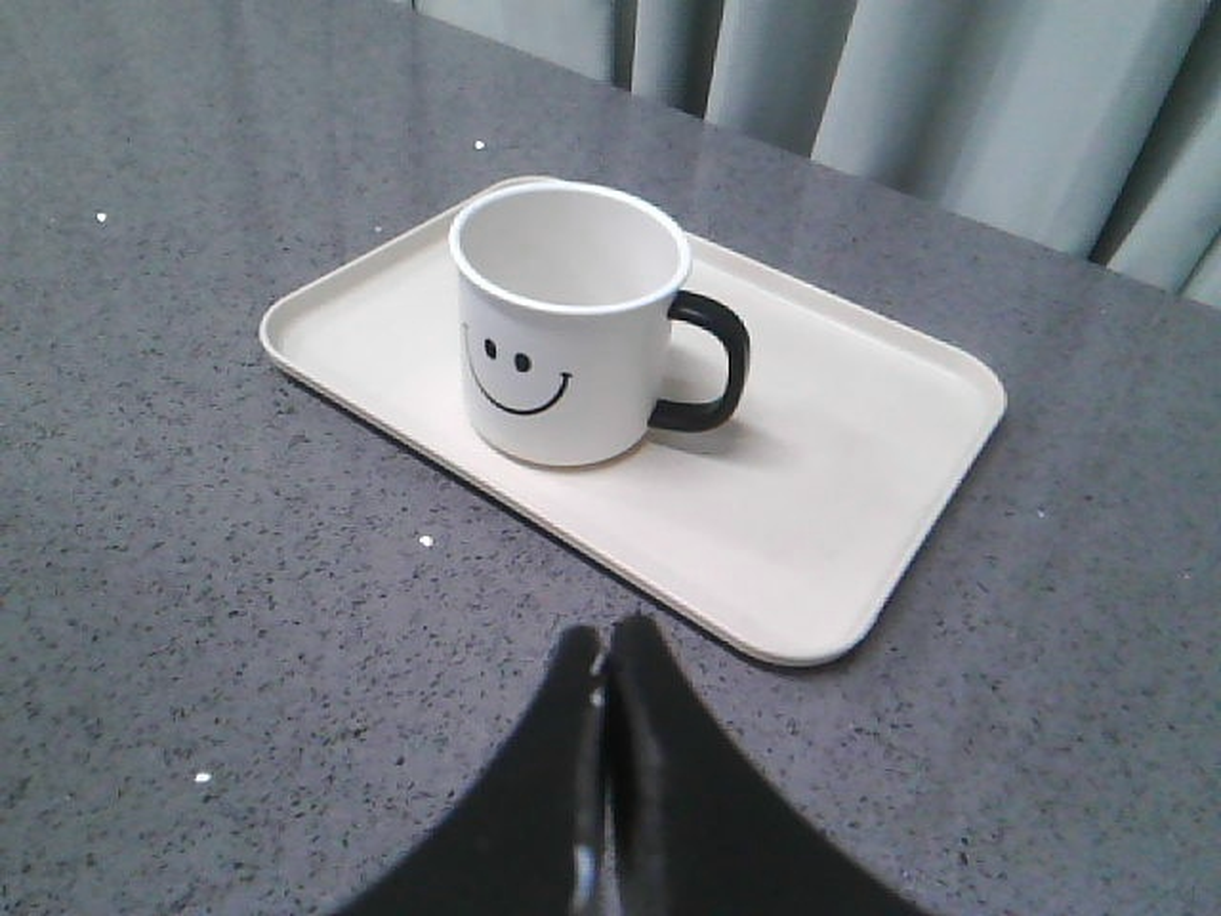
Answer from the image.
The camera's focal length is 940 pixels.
To grasp the mug, the gripper must open about 4.0 in.
